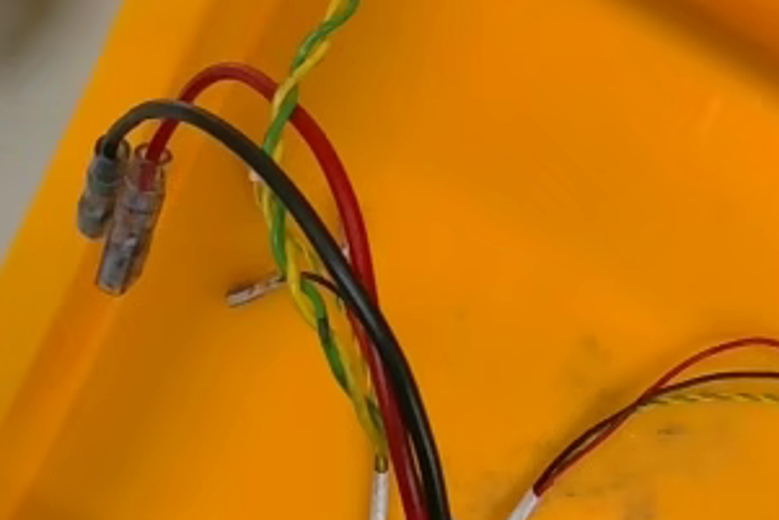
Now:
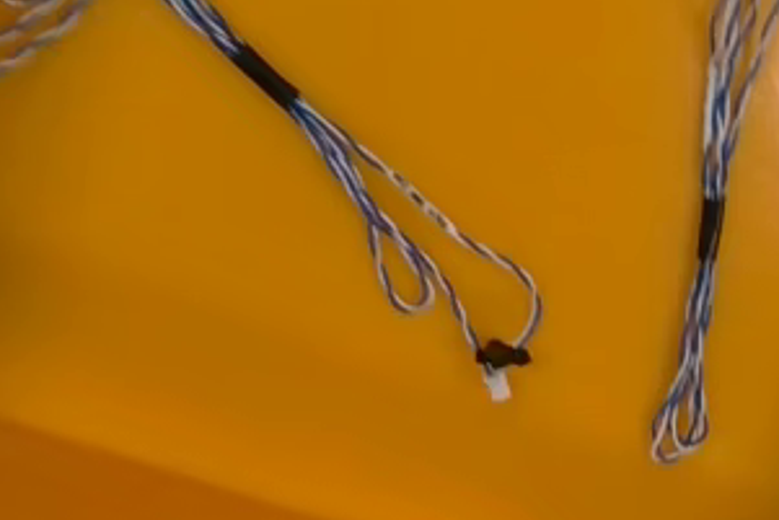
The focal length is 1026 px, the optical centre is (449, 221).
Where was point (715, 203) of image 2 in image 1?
out of view
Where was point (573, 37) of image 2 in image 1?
out of view
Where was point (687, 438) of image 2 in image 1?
out of view
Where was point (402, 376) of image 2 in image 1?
out of view
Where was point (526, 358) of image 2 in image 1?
out of view
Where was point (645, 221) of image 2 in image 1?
out of view
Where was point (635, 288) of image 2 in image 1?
out of view
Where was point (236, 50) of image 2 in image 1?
out of view
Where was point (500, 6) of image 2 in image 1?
out of view
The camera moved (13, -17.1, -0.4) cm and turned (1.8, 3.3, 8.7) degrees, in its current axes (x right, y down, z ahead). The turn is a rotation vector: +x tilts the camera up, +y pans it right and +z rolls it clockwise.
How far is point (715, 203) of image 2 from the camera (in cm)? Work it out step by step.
Match in image 1: out of view, so can't triangulate
Depth by eye ~ 27.8 cm
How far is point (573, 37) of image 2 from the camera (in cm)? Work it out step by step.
Match in image 1: out of view, so can't triangulate
Depth by eye ~ 26.8 cm
